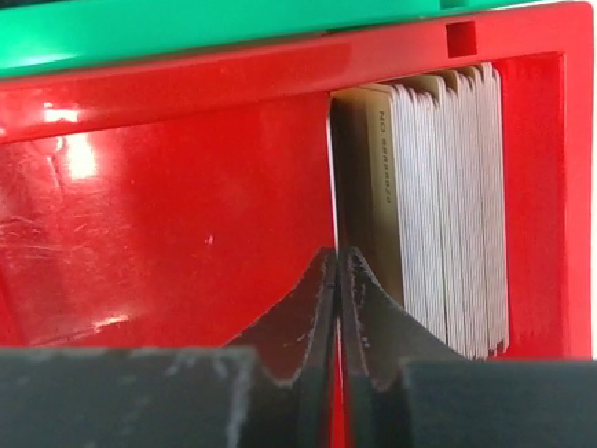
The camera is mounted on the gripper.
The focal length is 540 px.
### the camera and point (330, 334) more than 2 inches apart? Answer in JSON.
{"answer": true}

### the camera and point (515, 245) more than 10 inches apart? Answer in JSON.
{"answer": false}

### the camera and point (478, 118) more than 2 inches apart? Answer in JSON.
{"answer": true}

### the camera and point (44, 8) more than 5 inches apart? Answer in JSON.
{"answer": false}

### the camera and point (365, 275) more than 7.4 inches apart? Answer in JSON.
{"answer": false}

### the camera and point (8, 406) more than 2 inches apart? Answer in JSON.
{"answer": false}

